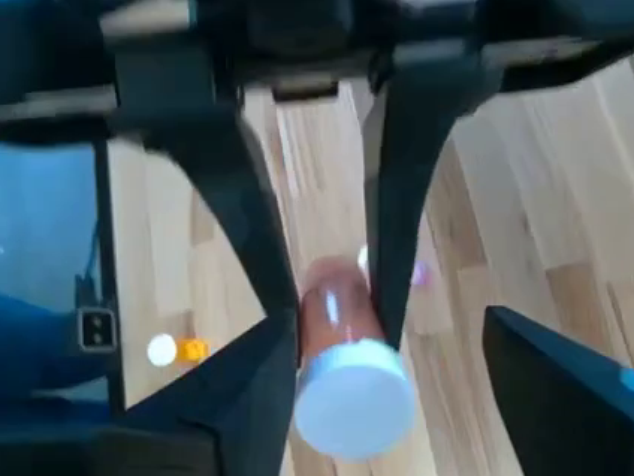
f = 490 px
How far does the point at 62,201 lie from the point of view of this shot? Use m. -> 1.80 meters.
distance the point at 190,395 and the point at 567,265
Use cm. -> 41 centimeters.
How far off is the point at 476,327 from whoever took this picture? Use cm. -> 42 centimeters.
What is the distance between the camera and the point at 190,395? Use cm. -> 7 centimeters.
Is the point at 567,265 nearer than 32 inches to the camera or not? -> Yes.
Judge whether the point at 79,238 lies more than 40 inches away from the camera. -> Yes.
